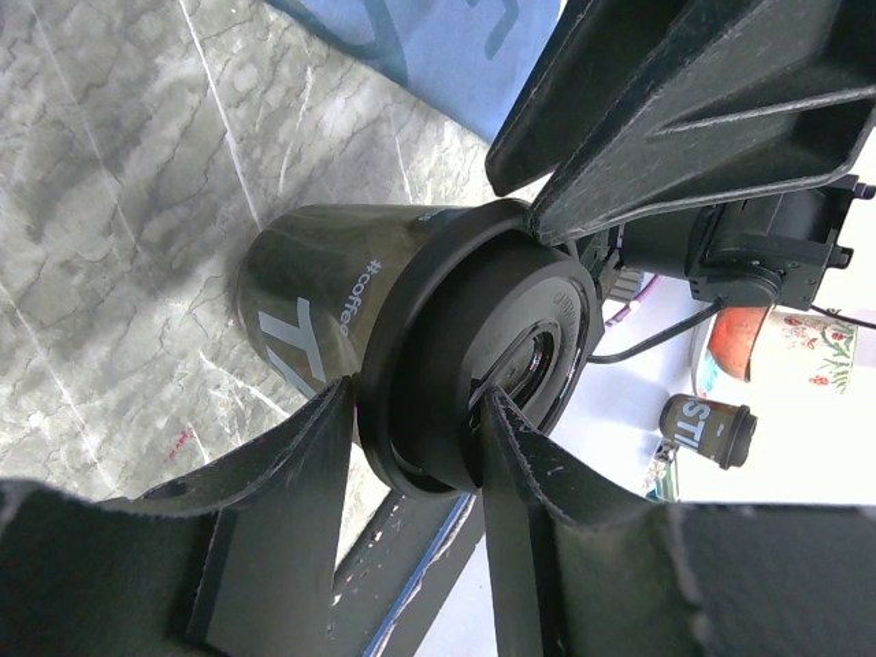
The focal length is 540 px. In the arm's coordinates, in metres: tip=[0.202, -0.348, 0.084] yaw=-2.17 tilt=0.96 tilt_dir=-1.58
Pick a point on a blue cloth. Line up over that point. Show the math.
Blue cloth: pixel (463, 55)
Going straight down, the gripper lands at: (253, 321)
Offset right in the picture ≈ 0.109 m
Offset up in the picture ≈ 0.094 m
Picture right, in the arm's axes = (cos(yaw), sin(yaw)) = (cos(-2.17), sin(-2.17)) = (-0.564, -0.826)
Picture up, in the arm's axes = (-sin(yaw), cos(yaw)) = (0.826, -0.564)
Move = offset right × picture right + offset up × picture up = 0.109 × (-0.564, -0.826) + 0.094 × (0.826, -0.564) = (0.016, -0.143) m
Goal = tip + move = (0.202, -0.348) + (0.016, -0.143) = (0.218, -0.491) m
Distance to move = √(0.016² + (-0.143)²) = 0.144 m
Already lined up (within 0.02 m)? 0.144 ≥ 0.02, so no
